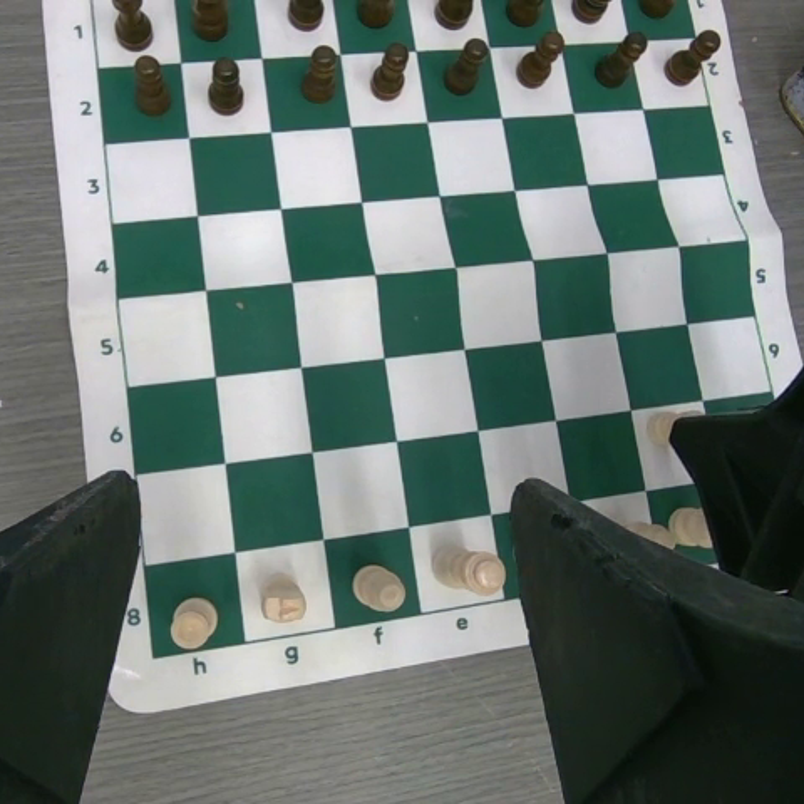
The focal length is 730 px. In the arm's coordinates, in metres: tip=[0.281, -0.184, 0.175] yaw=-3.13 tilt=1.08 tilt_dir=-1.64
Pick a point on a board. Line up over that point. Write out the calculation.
Board: at (406, 288)
Going straight down, the gripper lands at: (271, 525)
Gap right in the image ≈ 0.058 m
Gap up in the image ≈ 0.104 m
Image right, in the arm's axes = (cos(yaw), sin(yaw)) = (cos(-3.13), sin(-3.13)) = (-1.000, -0.012)
Image up, in the arm's axes = (-sin(yaw), cos(yaw)) = (0.012, -1.000)
Move = gap right * image right + gap up * image up = 0.058 * (-1.000, -0.012) + 0.104 * (0.012, -1.000) = (-0.057, -0.105) m
Target = tip + move = (0.281, -0.184) + (-0.057, -0.105) = (0.224, -0.289) m
Length of the move = sqrt((-0.057)^2 + (-0.105)^2) = 0.119 m
Already lined up (within 0.02 m)? 0.119 >= 0.02, so no
